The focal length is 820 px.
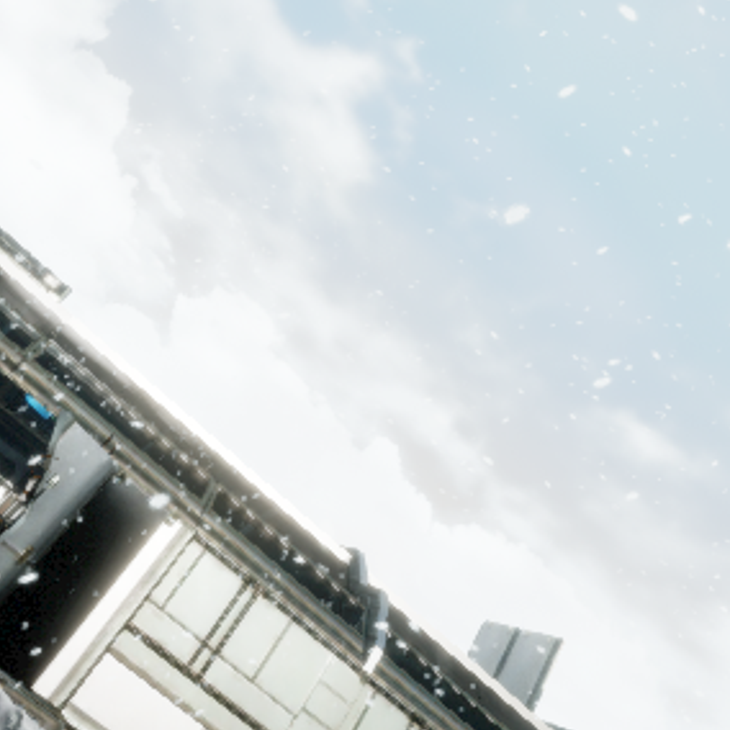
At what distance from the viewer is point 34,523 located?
12.1 meters

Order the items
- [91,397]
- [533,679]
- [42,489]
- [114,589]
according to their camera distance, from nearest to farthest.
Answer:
[42,489], [114,589], [91,397], [533,679]

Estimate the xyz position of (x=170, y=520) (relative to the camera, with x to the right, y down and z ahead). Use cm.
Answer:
(-282, 214, 1326)

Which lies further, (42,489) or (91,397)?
(91,397)

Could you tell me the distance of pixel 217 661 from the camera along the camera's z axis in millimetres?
13230

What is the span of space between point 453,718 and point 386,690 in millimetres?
1888

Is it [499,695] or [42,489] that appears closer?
[42,489]

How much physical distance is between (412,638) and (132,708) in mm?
6221

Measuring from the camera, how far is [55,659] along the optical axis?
12476 millimetres

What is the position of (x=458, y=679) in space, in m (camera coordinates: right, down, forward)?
(1.96, 5.95, 17.61)

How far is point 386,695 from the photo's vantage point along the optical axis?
14.3 meters

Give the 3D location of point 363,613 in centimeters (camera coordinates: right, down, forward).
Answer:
(7, 416, 1570)

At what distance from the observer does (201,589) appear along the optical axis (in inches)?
521

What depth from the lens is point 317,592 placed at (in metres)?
17.6

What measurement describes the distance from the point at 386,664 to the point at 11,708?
23.5ft

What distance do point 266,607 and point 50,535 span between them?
3.35 meters

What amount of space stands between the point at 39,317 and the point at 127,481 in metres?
3.85

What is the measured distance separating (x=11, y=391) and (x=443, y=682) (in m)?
11.7

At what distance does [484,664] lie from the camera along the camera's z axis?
24.6 m

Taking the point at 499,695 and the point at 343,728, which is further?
the point at 499,695

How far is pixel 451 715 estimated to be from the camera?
50.7 ft

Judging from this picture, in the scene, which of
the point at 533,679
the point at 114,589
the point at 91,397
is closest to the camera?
the point at 114,589

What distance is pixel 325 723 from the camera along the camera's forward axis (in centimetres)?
1384
